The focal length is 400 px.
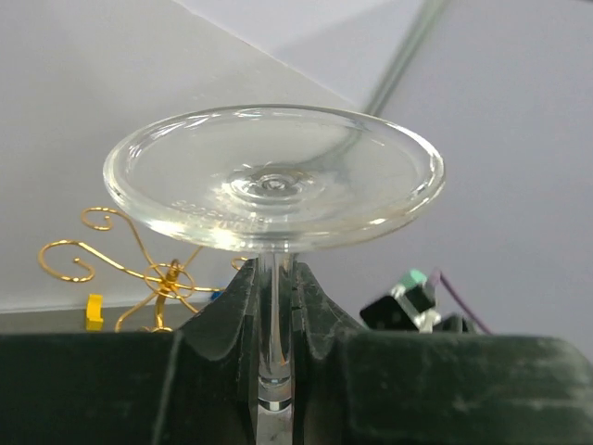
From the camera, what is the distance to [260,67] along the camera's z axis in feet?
2.46

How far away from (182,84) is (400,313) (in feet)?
1.76

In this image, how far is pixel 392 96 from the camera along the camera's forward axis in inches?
38.93

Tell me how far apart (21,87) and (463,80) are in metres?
0.83

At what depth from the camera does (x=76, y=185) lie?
650 mm

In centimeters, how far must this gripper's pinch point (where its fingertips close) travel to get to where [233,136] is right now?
6.1

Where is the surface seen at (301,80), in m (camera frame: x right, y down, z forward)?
(0.010, -0.294, 0.828)

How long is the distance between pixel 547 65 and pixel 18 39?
0.89 meters

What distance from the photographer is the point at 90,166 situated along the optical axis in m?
0.65

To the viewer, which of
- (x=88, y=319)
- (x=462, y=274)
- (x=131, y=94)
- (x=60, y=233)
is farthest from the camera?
(x=462, y=274)

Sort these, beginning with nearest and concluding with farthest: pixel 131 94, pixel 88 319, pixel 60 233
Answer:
1. pixel 131 94
2. pixel 60 233
3. pixel 88 319

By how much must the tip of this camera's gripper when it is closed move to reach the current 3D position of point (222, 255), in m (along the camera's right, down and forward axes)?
(-0.171, 0.062, 0.822)

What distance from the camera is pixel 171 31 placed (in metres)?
0.61

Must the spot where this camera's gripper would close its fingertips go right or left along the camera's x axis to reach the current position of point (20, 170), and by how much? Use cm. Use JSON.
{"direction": "left", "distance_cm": 40.6}

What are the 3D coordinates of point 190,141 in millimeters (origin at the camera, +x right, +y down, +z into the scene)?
(-43, -33, 162)

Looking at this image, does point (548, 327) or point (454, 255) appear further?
point (454, 255)

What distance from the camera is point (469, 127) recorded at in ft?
2.83

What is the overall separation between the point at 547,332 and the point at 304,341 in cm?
81.4

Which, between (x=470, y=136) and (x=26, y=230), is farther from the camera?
(x=470, y=136)

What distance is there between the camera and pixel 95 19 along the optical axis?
21.26 inches

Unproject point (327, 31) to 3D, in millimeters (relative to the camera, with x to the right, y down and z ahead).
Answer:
(62, -382, 804)

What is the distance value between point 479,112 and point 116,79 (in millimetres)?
706

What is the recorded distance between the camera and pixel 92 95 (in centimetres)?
59.0

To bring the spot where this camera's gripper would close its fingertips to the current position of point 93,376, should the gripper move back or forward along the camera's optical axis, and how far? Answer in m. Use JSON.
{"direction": "back", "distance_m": 0.117}

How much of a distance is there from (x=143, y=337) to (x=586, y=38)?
37.58 inches

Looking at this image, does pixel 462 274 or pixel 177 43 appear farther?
pixel 462 274

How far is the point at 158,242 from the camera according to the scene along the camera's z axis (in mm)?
825
